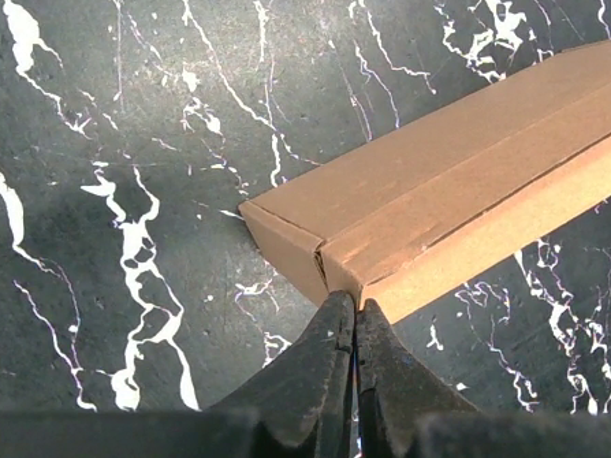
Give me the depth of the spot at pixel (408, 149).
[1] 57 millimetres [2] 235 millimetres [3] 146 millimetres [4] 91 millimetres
2
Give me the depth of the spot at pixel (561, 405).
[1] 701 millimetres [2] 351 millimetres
2
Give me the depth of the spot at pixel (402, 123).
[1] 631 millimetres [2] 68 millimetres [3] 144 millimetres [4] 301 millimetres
4
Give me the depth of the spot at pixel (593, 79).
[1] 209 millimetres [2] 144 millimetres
1
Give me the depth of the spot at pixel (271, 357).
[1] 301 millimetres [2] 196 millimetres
1
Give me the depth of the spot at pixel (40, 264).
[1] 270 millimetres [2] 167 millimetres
1
